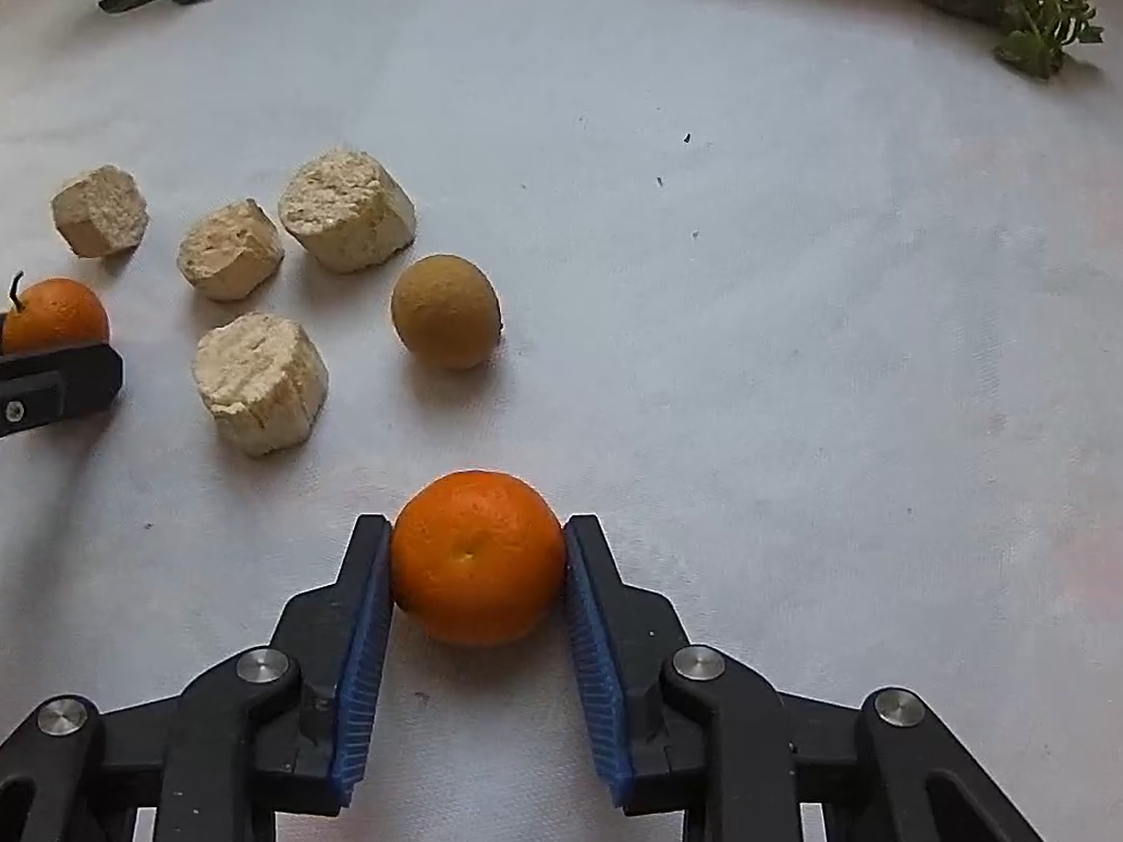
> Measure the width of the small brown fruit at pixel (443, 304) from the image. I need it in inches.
roughly 1.0 inches
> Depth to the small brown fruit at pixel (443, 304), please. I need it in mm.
roughly 139 millimeters
